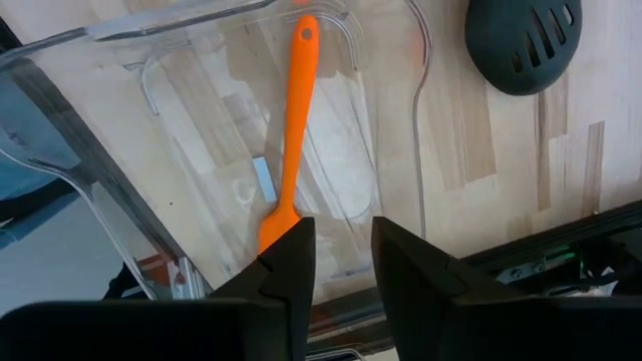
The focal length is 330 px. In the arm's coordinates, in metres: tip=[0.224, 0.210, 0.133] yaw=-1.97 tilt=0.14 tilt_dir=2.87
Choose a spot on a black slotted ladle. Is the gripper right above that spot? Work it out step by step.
Black slotted ladle: at (522, 40)
Spot straight below the gripper: (330, 109)
Offset right in the image ~ 0.114 m
Offset up in the image ~ 0.049 m
Image right, in the arm's axes = (cos(yaw), sin(yaw)) = (cos(-1.97), sin(-1.97)) = (-0.389, -0.921)
Image up, in the arm's axes = (-sin(yaw), cos(yaw)) = (0.921, -0.389)
Move = offset right * image right + offset up * image up = 0.114 * (-0.389, -0.921) + 0.049 * (0.921, -0.389) = (0.001, -0.124) m
Target = tip + move = (0.224, 0.210) + (0.001, -0.124) = (0.225, 0.086) m
Length of the move = sqrt(0.001**2 + (-0.124)**2) = 0.124 m
Lined up (within 0.02 m)? 0.124 >= 0.02, so no
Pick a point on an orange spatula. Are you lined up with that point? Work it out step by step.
Orange spatula: at (291, 150)
Spot straight below the gripper: (330, 109)
Offset right in the image ~ -0.029 m
Offset up in the image ~ -0.030 m
Image right, in the arm's axes = (cos(yaw), sin(yaw)) = (cos(-1.97), sin(-1.97)) = (-0.389, -0.921)
Image up, in the arm's axes = (-sin(yaw), cos(yaw)) = (0.921, -0.389)
Move = offset right * image right + offset up * image up = -0.029 * (-0.389, -0.921) + (-0.030) * (0.921, -0.389) = (-0.016, 0.038) m
Target = tip + move = (0.224, 0.210) + (-0.016, 0.038) = (0.208, 0.248) m
Length of the move = sqrt((-0.016)**2 + 0.038**2) = 0.041 m
Lined up (within 0.02 m)? 0.041 >= 0.02, so no
